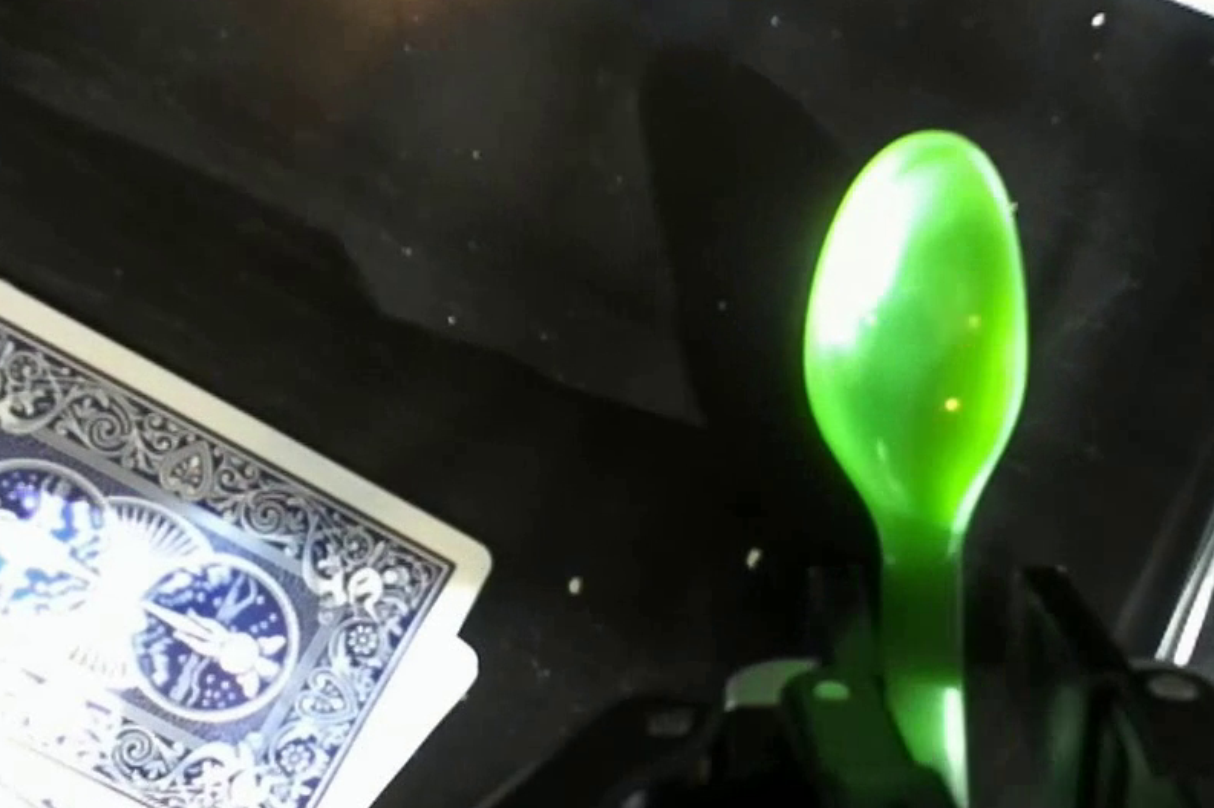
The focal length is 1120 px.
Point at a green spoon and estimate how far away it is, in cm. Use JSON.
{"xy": [916, 322], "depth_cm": 15.0}
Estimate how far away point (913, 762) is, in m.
0.11
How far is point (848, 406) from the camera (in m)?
0.15
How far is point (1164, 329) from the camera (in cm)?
17.5
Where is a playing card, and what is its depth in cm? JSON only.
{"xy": [133, 597], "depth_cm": 16.5}
